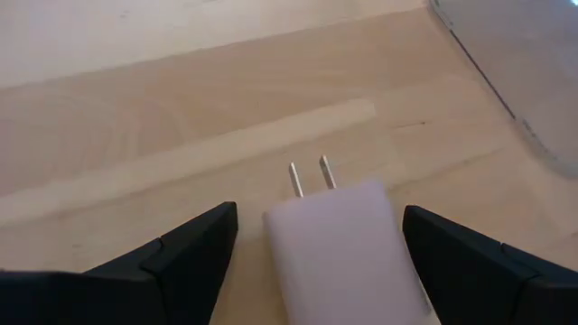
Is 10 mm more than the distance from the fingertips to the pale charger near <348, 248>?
nope
